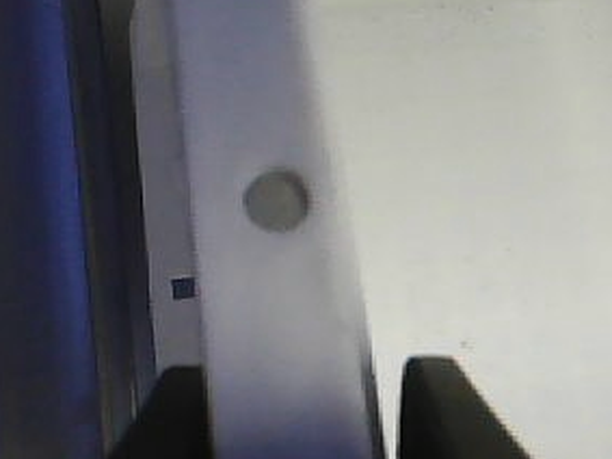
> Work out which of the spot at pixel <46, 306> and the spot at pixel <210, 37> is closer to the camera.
The spot at pixel <210, 37>.
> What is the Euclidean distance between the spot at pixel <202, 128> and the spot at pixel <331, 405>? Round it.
1 in.
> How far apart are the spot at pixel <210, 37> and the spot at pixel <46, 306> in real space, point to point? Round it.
9 in.
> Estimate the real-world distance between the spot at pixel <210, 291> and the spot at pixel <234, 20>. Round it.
1 in.
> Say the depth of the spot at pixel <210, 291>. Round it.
4 in.
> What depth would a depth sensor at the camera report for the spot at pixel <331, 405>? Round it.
4 in.
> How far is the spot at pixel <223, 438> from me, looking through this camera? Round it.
4 in.
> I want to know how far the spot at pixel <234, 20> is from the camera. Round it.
4 in.
